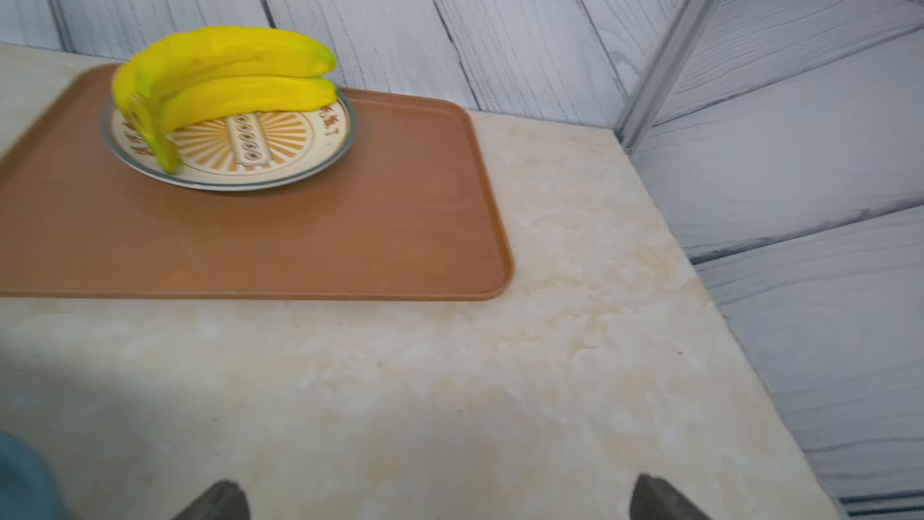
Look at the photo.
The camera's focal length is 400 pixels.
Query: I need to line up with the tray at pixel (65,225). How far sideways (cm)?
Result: Left: 26.1 cm.
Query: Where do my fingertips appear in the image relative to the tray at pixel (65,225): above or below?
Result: Below.
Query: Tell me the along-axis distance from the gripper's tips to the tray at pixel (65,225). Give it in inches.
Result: Approx. 7.6 in.
